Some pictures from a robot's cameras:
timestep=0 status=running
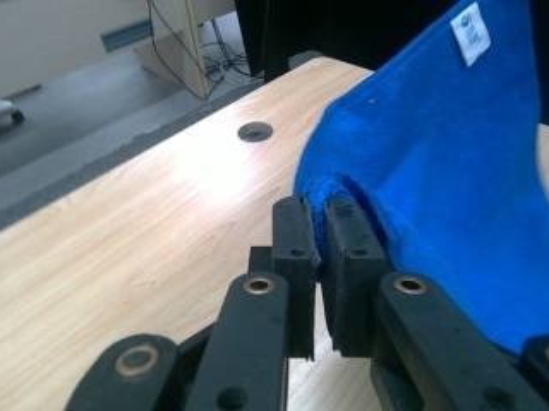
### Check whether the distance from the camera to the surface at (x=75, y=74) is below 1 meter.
no

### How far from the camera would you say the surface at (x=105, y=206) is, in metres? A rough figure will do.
0.43 meters, roughly.

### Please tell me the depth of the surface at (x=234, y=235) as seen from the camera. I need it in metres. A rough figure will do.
It's 0.38 meters away.

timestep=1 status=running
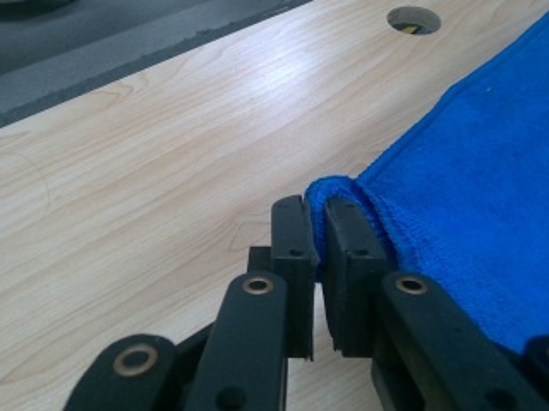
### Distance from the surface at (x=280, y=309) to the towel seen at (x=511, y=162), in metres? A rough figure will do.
I get 0.23 meters.

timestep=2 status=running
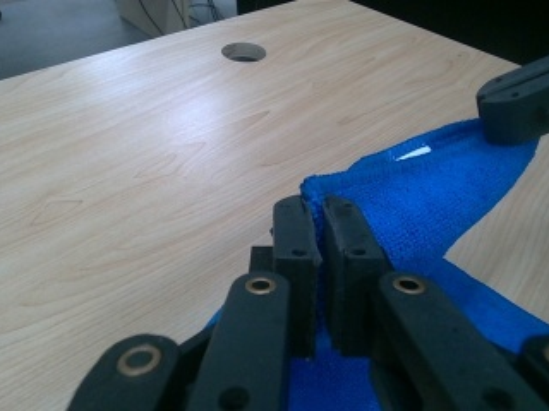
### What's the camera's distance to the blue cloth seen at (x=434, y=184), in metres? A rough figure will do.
The depth is 0.13 meters.

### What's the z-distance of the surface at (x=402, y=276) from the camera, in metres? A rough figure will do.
0.07 meters or so.

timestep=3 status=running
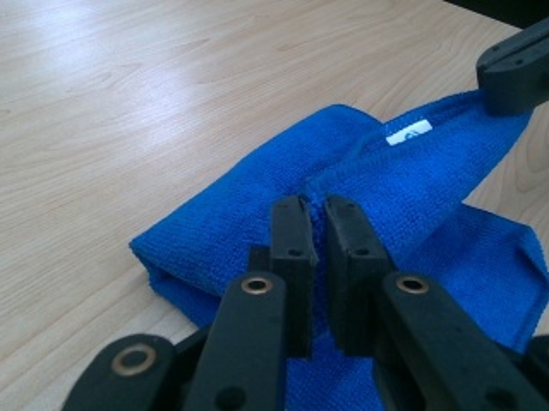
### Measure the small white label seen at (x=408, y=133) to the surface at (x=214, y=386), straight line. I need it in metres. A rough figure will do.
The distance is about 0.14 meters.

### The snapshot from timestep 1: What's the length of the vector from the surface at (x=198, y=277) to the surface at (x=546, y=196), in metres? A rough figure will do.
About 0.21 meters, straight-line.

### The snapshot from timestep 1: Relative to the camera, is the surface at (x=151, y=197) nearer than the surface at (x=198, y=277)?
no

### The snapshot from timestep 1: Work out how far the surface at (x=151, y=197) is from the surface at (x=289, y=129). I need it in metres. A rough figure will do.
It comes to 0.11 meters.

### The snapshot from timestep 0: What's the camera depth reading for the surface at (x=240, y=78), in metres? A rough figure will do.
Maybe 1.89 meters.

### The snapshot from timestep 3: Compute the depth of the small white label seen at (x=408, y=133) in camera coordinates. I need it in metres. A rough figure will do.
The small white label seen at (x=408, y=133) sits about 0.16 meters away.

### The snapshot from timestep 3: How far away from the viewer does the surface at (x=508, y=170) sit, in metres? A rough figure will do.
I'd estimate 0.25 meters.

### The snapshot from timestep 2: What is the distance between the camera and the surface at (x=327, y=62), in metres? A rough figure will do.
0.41 meters from the camera.

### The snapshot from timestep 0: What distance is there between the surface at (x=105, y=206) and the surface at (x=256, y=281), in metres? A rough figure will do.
~0.40 meters

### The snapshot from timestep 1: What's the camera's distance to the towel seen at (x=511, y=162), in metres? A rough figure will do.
It's 0.23 meters away.

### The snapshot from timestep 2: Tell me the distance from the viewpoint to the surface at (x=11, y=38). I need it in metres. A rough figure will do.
Close to 1.60 meters.

